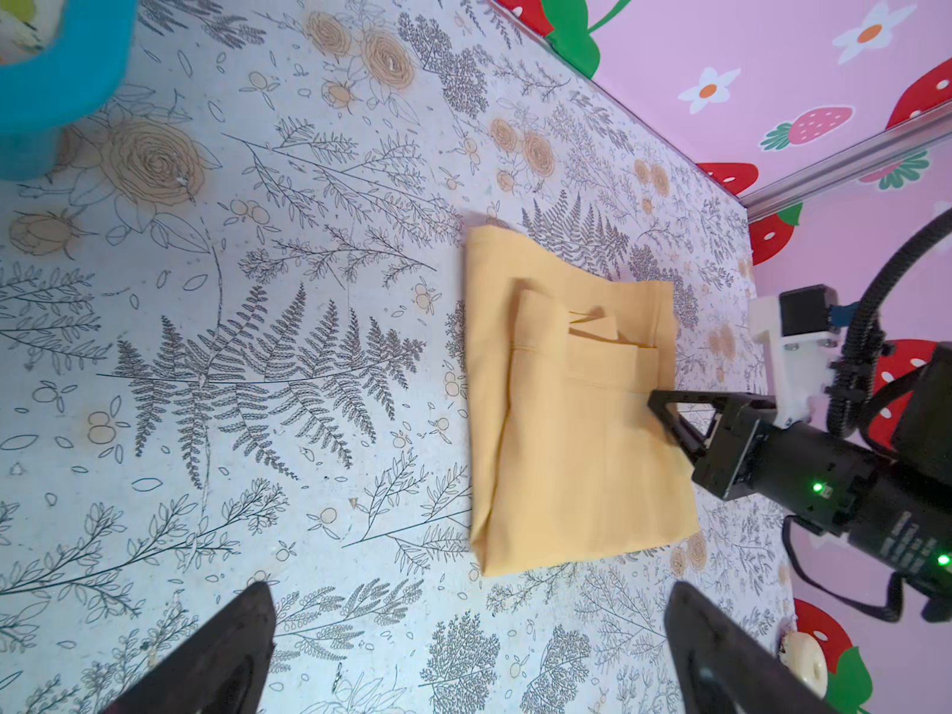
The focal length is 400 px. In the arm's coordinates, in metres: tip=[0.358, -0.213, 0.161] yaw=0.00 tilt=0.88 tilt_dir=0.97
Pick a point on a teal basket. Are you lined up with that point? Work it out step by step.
Teal basket: pixel (15, 97)
Going straight down, the gripper lands at: (312, 530)
Gap right in the picture ≈ -0.104 m
Gap up in the picture ≈ 0.115 m
Picture right, in the arm's axes = (cos(yaw), sin(yaw)) = (cos(0.00), sin(0.00)) = (1.000, 0.000)
Picture up, in the arm's axes = (-sin(yaw), cos(yaw)) = (0.000, 1.000)
Move = gap right × picture right + gap up × picture up = -0.104 × (1.000, 0.000) + 0.115 × (0.000, 1.000) = (-0.104, 0.115) m
New position = tip + move = (0.358, -0.213) + (-0.104, 0.115) = (0.254, -0.098) m
Distance to move = √((-0.104)² + 0.115²) = 0.155 m
Lined up (within 0.02 m)? 0.155 ≥ 0.02, so no
